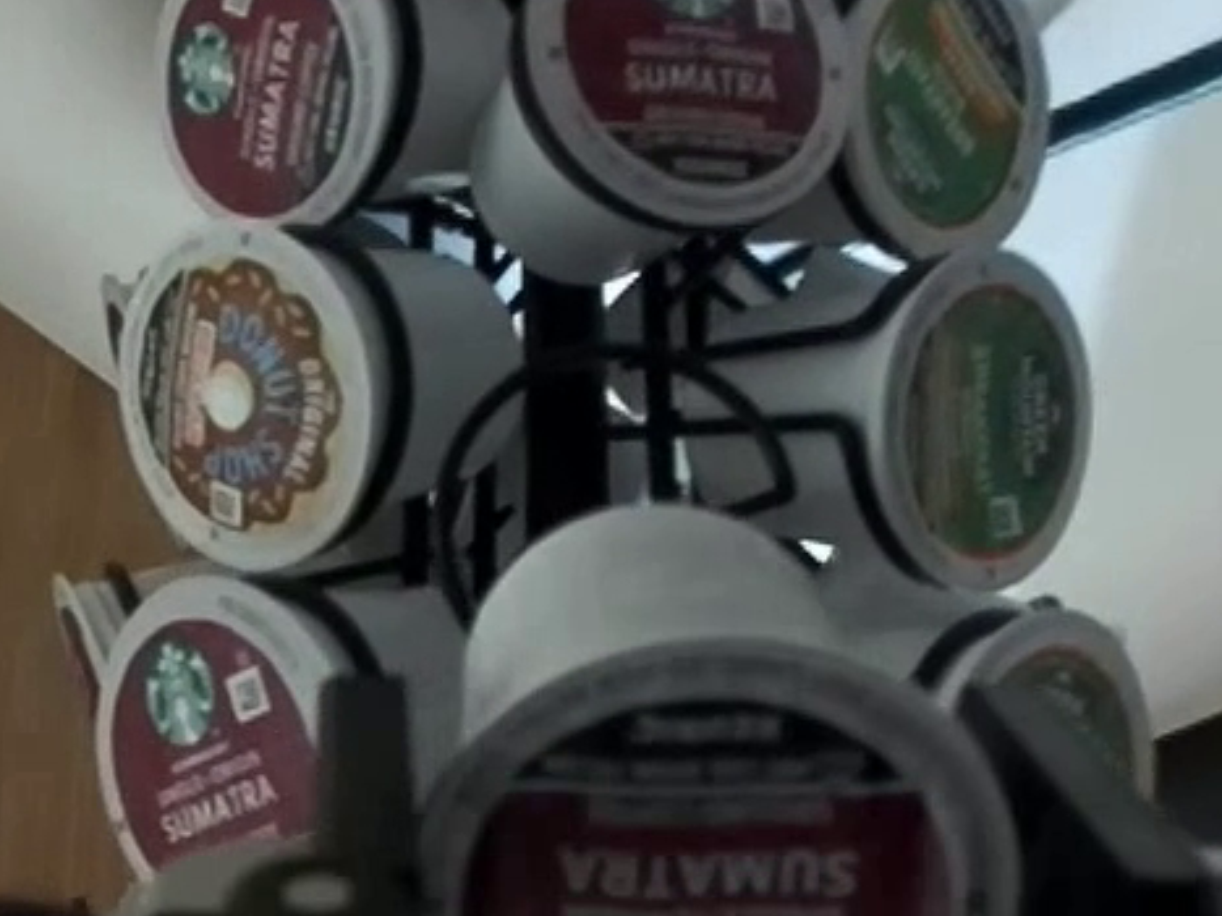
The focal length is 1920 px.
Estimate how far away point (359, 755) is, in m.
0.147
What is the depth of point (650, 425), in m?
0.280
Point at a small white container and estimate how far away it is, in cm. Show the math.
Location: (671, 108)
Endpoints: (508, 47), (837, 154)
Span in the image = √((837 - 508)² + (154 - 47)²) = 346 px
Actual span ≈ 4.9 cm
Distance from the camera = focal length · actual span / span in the image = 1920 · 4.9 / 346 = 27.2 cm
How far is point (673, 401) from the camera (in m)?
0.285
